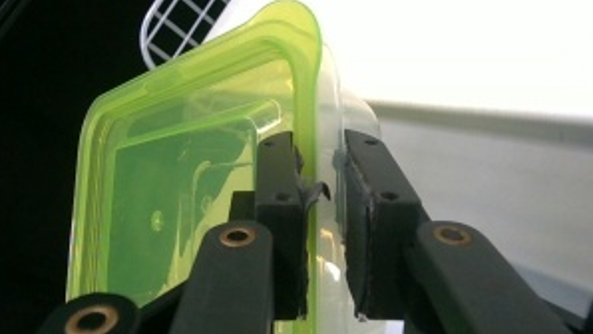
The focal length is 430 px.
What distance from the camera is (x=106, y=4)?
3.604ft

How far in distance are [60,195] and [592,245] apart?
1201 millimetres

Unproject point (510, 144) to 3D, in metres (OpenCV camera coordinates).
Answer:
(0.163, -0.018, 0.335)

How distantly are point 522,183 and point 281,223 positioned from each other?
28.6 cm

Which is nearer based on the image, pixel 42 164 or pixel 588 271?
pixel 588 271

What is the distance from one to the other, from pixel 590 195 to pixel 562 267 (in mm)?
50

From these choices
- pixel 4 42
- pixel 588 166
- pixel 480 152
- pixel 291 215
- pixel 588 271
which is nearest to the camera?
pixel 291 215

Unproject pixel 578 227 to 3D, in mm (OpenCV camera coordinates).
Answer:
(175, 37, 277)

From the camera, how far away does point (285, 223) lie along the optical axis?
0.262ft

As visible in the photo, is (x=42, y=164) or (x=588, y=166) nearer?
(x=588, y=166)

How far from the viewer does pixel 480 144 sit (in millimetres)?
353

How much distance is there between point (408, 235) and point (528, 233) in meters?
0.255

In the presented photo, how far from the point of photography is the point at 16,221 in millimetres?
1094

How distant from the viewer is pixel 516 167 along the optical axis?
1.061 ft

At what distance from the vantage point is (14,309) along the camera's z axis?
1.126 m

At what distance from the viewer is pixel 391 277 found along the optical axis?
8.2cm

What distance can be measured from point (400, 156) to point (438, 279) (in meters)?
0.351

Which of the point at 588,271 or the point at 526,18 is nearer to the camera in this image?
the point at 526,18

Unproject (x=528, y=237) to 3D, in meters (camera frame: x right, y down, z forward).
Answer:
(0.153, 0.046, 0.294)

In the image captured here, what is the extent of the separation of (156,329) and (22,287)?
51.57 inches

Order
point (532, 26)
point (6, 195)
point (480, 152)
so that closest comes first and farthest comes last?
point (532, 26)
point (480, 152)
point (6, 195)

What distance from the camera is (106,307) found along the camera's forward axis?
0.061 metres

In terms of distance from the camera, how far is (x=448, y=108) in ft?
0.475
